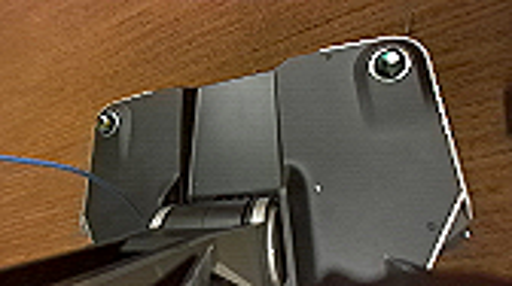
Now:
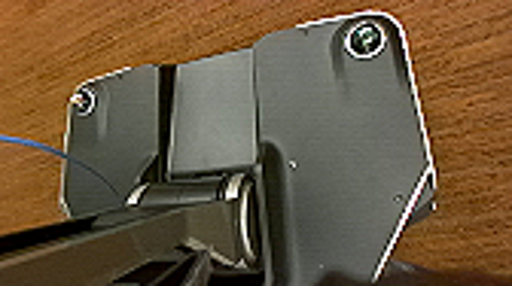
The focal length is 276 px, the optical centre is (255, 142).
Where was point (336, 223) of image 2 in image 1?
[365, 251]
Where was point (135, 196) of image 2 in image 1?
[159, 217]
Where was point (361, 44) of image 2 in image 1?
[385, 68]
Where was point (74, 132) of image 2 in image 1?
[98, 153]
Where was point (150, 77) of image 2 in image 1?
[174, 100]
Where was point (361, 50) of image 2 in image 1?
[385, 74]
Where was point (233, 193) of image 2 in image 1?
[258, 218]
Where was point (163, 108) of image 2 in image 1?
[185, 129]
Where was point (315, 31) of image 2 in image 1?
[338, 56]
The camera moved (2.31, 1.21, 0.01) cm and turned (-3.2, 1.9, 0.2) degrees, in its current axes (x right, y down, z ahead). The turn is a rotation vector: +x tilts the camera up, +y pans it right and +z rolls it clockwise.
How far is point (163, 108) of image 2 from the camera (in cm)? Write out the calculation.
Same point in image 1: (185, 129)
Lens distortion: small
Corrected for the turn = (185, 129) rotated by (3.2, -1.9, -0.2) degrees = (175, 114)
Disparity in x = 175 − 163 = 12 px
Pixels from centre = 175 − 255 = -80 px
Depth = (focal length × move right − pixels from centre × move ahead) / disparity = (276 × 2.31 − (-80) × 0.01) / 12 = (637.56 − (-0.8)) / 12 = 638.36 / 12 = 53.2 cm
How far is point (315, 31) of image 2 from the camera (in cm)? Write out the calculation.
Same point in image 1: (338, 56)
Lens distortion: small
Corrected for the turn = (338, 56) rotated by (3.2, -1.9, -0.2) degrees = (329, 39)
Disparity in x = 329 − 315 = 14 px
Pixels from centre = 329 − 255 = 74 px
Depth = (focal length × move right − pixels from centre × move ahead) / disparity = (276 × 2.31 − 74 × 0.01) / 14 = (637.56 − 0.74) / 14 = 636.82 / 14 = 45.5 cm
